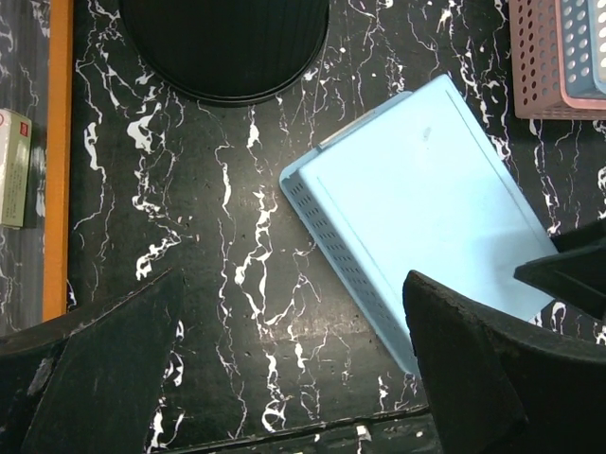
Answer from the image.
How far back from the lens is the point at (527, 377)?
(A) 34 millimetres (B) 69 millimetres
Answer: B
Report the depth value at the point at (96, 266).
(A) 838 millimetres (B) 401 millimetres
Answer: B
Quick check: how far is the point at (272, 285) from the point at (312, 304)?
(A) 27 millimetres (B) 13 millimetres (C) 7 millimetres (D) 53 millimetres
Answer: D
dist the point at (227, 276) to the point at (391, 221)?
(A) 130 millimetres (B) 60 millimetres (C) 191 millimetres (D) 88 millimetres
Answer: C
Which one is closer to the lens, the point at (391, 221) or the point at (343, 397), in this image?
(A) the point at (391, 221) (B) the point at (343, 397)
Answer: A
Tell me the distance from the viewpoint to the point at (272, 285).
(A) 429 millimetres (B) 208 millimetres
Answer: A
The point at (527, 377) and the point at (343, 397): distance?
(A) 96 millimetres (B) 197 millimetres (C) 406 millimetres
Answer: C
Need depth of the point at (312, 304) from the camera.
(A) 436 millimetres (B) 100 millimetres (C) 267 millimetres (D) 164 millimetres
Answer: A
